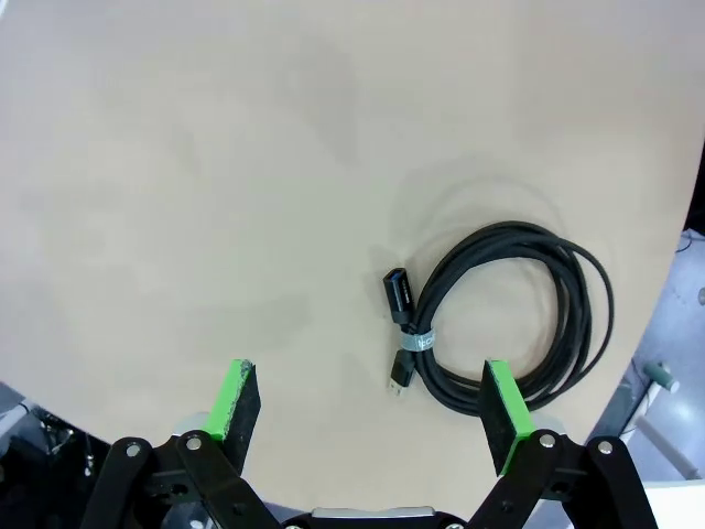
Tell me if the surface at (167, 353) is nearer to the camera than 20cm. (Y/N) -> N.
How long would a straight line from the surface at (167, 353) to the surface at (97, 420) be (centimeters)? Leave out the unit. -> 11.3
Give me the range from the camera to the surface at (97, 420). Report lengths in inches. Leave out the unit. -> 10.8
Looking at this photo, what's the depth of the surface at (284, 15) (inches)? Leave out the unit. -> 8.1
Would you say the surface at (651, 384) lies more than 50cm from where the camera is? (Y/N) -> Y.
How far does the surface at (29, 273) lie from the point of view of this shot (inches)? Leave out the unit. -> 9.5
